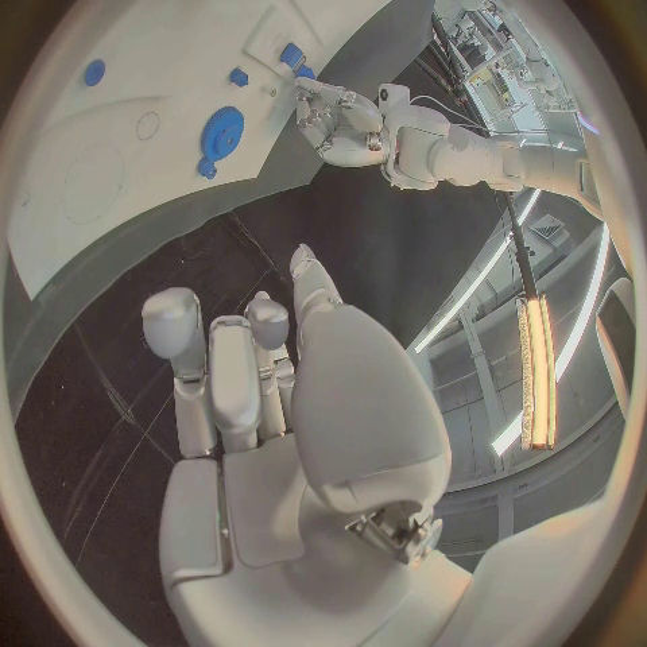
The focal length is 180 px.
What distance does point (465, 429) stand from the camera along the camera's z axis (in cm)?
194.9

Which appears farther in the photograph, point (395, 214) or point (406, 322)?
point (406, 322)

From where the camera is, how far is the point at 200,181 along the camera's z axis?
20.0cm

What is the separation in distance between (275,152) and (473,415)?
3177 millimetres

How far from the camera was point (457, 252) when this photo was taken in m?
0.984

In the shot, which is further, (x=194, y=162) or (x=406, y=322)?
(x=406, y=322)

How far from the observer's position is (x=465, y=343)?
7.631 ft

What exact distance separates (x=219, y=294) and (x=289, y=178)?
0.515 m

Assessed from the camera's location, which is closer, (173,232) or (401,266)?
(173,232)

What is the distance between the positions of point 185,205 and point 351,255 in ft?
3.207

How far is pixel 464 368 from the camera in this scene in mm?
2233

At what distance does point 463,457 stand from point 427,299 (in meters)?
2.160

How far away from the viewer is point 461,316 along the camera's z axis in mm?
2333

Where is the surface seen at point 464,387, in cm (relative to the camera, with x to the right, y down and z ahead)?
(224.7, 78.7, 216.4)

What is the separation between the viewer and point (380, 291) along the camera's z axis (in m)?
1.169

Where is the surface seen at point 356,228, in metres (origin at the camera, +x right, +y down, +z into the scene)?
(0.232, -0.444, 0.995)

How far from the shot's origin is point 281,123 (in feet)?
0.810
